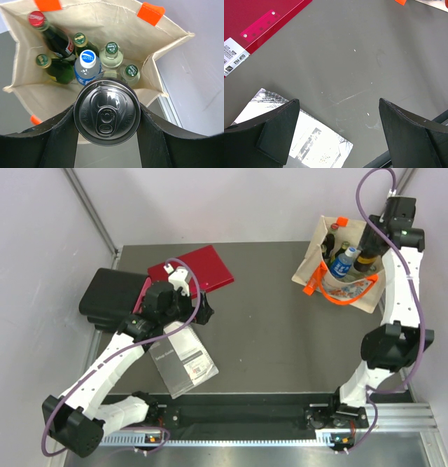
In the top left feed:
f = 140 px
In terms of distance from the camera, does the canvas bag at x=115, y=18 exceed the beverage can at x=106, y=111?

yes

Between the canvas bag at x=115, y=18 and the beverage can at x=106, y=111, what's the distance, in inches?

9.2 in

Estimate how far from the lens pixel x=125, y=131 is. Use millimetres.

110 mm

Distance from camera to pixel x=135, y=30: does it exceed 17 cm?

yes

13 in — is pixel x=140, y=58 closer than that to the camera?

no

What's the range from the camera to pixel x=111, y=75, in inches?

4.7 in

